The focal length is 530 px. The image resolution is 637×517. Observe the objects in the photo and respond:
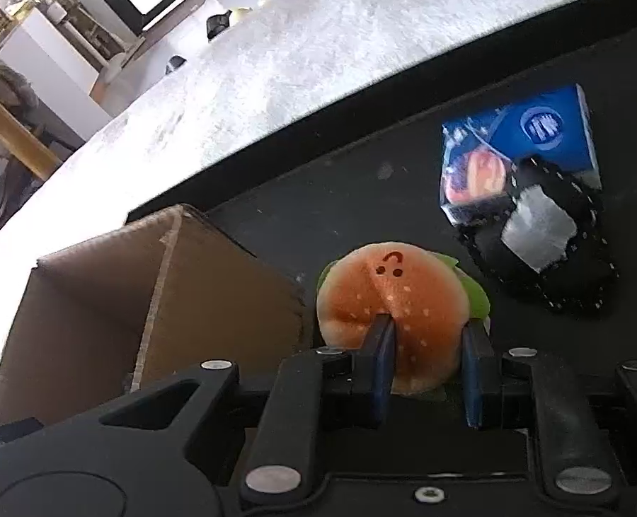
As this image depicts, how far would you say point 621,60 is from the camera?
0.710ft

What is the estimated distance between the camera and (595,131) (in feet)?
0.689

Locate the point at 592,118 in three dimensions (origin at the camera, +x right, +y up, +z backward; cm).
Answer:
(12.5, 6.4, -21.4)

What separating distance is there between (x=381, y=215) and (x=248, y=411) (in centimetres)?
18.7

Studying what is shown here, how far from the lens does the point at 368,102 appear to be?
285 mm

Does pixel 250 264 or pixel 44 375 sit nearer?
pixel 250 264

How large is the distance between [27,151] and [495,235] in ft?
4.219

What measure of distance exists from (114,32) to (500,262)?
11.095 feet

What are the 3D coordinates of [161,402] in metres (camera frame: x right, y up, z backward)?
(-0.028, -0.025, -0.087)

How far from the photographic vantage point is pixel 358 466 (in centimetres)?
20.6

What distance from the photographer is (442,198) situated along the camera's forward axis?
0.227 meters

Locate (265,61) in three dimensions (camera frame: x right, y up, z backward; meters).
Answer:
(-0.060, 0.198, -0.512)

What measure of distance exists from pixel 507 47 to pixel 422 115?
63 millimetres

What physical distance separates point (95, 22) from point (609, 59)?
3313 millimetres

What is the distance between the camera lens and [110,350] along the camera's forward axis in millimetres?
312

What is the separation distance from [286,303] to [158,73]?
2395 mm

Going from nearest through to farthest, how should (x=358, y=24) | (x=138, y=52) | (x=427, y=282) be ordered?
(x=427, y=282)
(x=358, y=24)
(x=138, y=52)

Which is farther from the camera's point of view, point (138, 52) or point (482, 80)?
point (138, 52)

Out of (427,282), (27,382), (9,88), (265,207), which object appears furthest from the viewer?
(9,88)

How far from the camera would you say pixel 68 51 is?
259.6cm

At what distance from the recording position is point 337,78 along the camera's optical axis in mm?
399

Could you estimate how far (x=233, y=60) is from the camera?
22.05 inches

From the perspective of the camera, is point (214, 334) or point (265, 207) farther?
point (265, 207)
